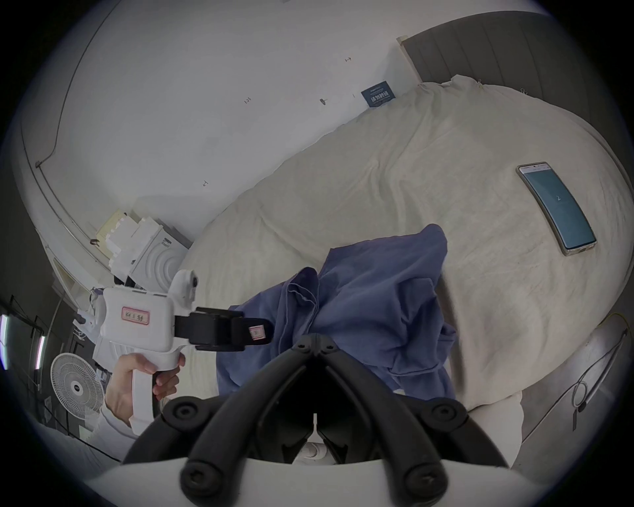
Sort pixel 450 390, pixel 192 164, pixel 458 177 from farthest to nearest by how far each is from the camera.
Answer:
pixel 192 164, pixel 458 177, pixel 450 390

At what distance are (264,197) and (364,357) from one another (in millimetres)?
744

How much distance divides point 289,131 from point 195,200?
91.4cm

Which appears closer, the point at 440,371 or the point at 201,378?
the point at 440,371

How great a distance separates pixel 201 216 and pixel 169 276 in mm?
566

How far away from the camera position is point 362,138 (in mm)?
538

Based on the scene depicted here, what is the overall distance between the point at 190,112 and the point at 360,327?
1.447m

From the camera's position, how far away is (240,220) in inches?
29.60

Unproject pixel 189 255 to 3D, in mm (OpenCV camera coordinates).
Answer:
(-881, 13, 1108)

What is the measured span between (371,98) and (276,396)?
126.7 centimetres

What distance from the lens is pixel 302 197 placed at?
19.87 inches

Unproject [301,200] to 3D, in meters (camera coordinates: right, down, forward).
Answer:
(-0.043, -0.144, 0.495)

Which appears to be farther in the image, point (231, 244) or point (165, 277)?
point (165, 277)

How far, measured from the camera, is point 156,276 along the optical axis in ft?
3.554

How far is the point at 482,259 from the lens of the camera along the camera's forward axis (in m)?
0.157

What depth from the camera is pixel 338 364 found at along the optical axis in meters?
0.070

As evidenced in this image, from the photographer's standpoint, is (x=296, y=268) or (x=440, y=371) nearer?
(x=440, y=371)

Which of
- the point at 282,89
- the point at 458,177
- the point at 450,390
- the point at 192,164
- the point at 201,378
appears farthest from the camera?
the point at 192,164

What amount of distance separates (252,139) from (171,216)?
1053mm

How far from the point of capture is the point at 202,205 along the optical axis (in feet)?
4.269

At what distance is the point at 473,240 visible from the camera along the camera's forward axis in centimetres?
17.5

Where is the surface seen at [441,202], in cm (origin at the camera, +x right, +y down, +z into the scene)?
(18.3, -7.5, 23.1)

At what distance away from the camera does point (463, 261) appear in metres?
0.171
